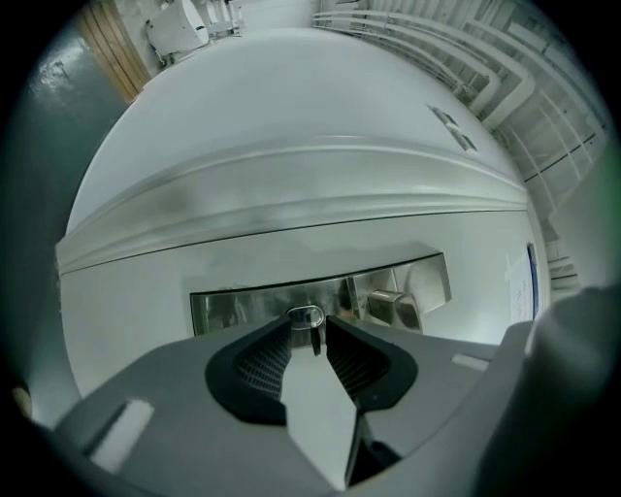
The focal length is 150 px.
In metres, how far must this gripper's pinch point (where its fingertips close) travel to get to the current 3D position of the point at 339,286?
0.046

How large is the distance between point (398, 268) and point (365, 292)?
5.1cm

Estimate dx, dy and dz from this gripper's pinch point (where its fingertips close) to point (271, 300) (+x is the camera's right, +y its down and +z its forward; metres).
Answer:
(-0.048, 0.003, 0.032)

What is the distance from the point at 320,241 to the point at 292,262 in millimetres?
39

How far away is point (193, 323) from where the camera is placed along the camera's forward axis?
0.133 meters

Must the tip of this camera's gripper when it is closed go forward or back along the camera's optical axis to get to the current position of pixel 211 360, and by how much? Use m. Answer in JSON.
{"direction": "back", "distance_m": 0.061}

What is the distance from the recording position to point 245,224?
16.0 cm

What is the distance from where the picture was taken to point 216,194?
155mm

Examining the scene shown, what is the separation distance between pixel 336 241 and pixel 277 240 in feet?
0.218

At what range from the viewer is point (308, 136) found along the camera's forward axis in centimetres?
19.3

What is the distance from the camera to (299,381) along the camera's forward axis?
0.129 m

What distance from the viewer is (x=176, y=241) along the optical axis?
150 mm

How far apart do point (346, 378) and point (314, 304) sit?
0.250 feet

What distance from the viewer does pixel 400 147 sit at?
201 millimetres

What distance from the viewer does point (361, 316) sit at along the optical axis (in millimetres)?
143

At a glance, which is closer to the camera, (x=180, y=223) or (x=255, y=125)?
(x=180, y=223)

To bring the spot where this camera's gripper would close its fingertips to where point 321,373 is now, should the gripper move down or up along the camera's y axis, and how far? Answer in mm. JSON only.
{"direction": "down", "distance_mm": 90}

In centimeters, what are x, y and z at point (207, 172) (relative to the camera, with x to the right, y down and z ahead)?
(-13.4, -9.5, 15.6)

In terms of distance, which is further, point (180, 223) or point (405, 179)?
point (405, 179)

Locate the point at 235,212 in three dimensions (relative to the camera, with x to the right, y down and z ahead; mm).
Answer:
(-87, -39, 158)

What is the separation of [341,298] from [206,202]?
0.192 m

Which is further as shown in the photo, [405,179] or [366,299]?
[405,179]

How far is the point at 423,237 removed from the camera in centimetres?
17.5

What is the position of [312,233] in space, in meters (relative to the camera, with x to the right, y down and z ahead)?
(0.003, -0.014, 0.165)

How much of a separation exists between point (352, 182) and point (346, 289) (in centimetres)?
12.8
